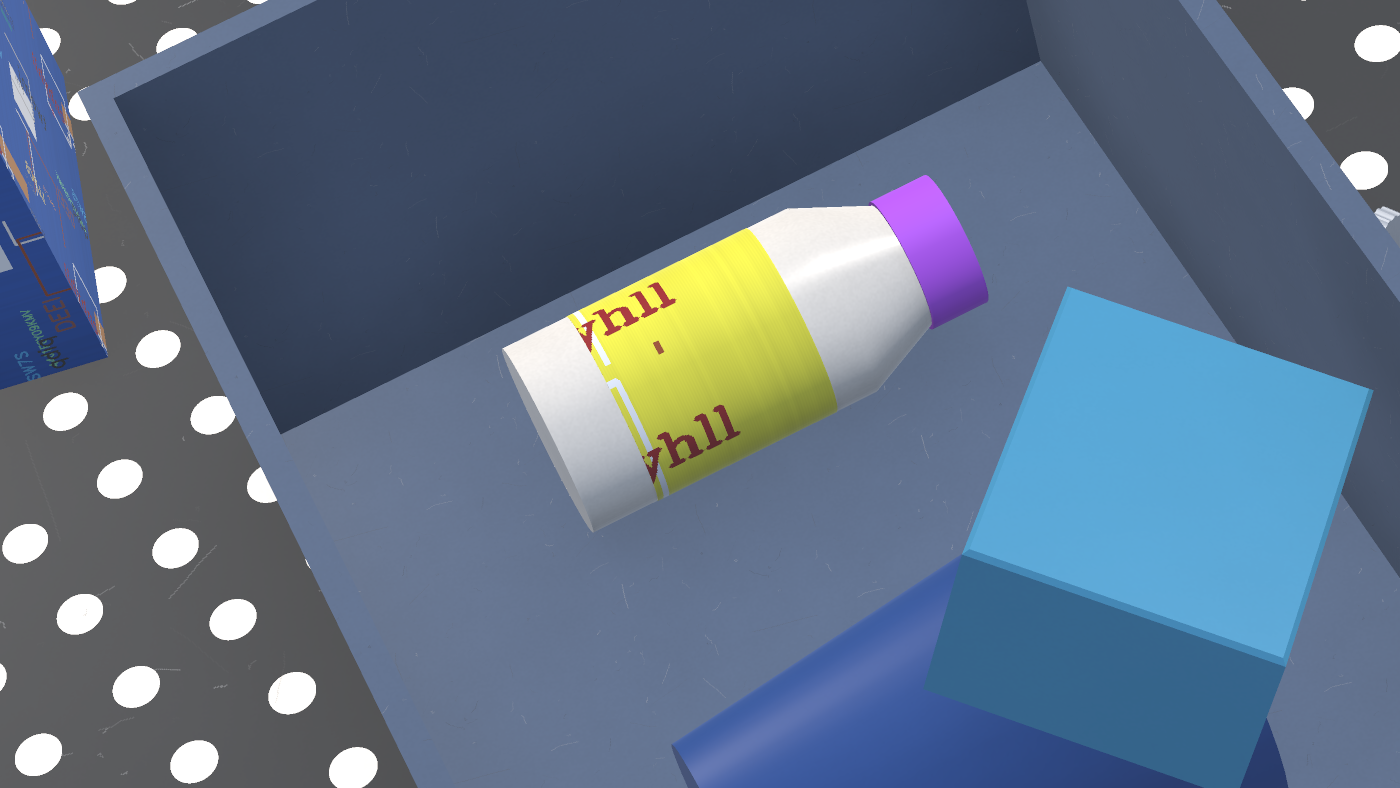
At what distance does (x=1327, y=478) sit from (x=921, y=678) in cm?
8.8

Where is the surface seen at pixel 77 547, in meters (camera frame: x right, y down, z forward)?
(-0.136, 0.034, 0.997)

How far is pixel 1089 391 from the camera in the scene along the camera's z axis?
2.658 feet

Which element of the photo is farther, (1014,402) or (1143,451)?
(1014,402)

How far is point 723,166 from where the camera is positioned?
99.7cm

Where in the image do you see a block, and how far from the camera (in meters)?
[1148, 541], 0.788 meters

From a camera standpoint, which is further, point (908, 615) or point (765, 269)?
point (765, 269)

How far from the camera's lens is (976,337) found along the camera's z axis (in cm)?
97.4

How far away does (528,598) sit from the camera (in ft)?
3.147

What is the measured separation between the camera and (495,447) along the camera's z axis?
3.230ft

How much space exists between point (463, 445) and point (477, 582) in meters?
0.037

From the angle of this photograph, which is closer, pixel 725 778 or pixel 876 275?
pixel 725 778

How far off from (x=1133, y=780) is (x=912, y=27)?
0.215 metres

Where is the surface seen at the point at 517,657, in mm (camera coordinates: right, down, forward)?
(-38, 55, 951)

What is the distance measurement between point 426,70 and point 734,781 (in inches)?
7.02

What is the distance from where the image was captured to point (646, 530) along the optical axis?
963 mm

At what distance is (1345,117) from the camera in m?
0.992

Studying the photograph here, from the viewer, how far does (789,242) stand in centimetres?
94.5
